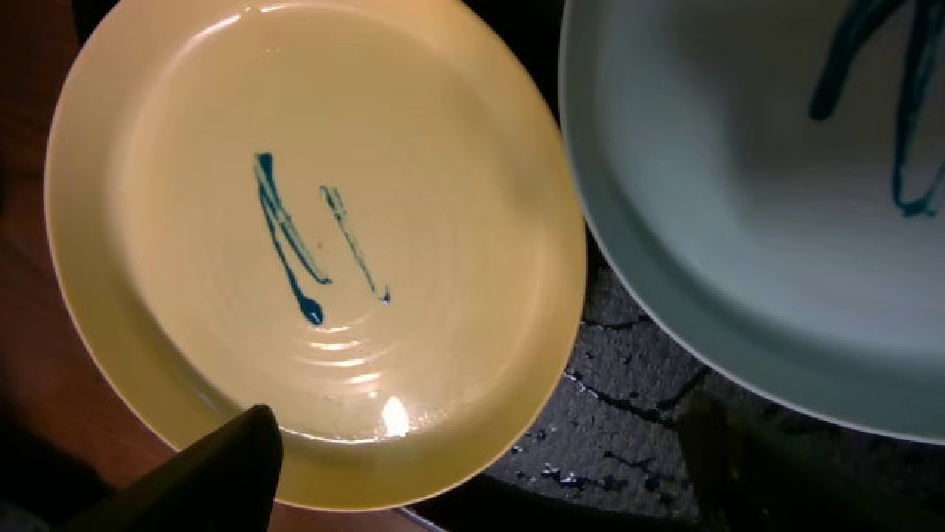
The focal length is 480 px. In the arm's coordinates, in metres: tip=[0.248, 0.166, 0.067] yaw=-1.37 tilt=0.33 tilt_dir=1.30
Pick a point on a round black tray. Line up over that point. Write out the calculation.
Round black tray: pixel (635, 421)
Where the gripper would land: (529, 316)
Offset right in the image: about 0.037 m
Offset up in the image: about -0.040 m
Image right, in the arm's axes = (cos(yaw), sin(yaw)) = (cos(-1.37), sin(-1.37)) = (0.199, -0.980)
Image up, in the arm's axes = (-sin(yaw), cos(yaw)) = (0.980, 0.199)
Move = offset right * image right + offset up * image up = 0.037 * (0.199, -0.980) + (-0.040) * (0.980, 0.199) = (-0.032, -0.044) m
Goal = tip + move = (0.248, 0.166) + (-0.032, -0.044) = (0.216, 0.122) m
Length of the move = sqrt((-0.032)^2 + (-0.044)^2) = 0.054 m
Lined up before moving (within 0.02 m)? 0.054 >= 0.02, so no
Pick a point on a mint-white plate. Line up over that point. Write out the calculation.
Mint-white plate: pixel (768, 194)
Where the gripper would land: (529, 316)
Offset right in the image: about 0.064 m
Offset up in the image: about 0.043 m
Image right, in the arm's axes = (cos(yaw), sin(yaw)) = (cos(-1.37), sin(-1.37)) = (0.199, -0.980)
Image up, in the arm's axes = (-sin(yaw), cos(yaw)) = (0.980, 0.199)
Move = offset right * image right + offset up * image up = 0.064 * (0.199, -0.980) + 0.043 * (0.980, 0.199) = (0.055, -0.054) m
Goal = tip + move = (0.248, 0.166) + (0.055, -0.054) = (0.303, 0.112) m
Length of the move = sqrt(0.055^2 + (-0.054)^2) = 0.077 m
Lined up before moving (within 0.02 m)? 0.077 >= 0.02, so no
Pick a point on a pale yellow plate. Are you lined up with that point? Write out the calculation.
Pale yellow plate: pixel (312, 251)
Where the gripper would land: (529, 316)
Offset right in the image: about -0.079 m
Offset up in the image: about 0.016 m
Image right, in the arm's axes = (cos(yaw), sin(yaw)) = (cos(-1.37), sin(-1.37)) = (0.199, -0.980)
Image up, in the arm's axes = (-sin(yaw), cos(yaw)) = (0.980, 0.199)
Move = offset right * image right + offset up * image up = -0.079 * (0.199, -0.980) + 0.016 * (0.980, 0.199) = (0.000, 0.081) m
Goal = tip + move = (0.248, 0.166) + (0.000, 0.081) = (0.248, 0.247) m
Length of the move = sqrt(0.000^2 + 0.081^2) = 0.081 m
Lined up (within 0.02 m)? 0.081 >= 0.02, so no
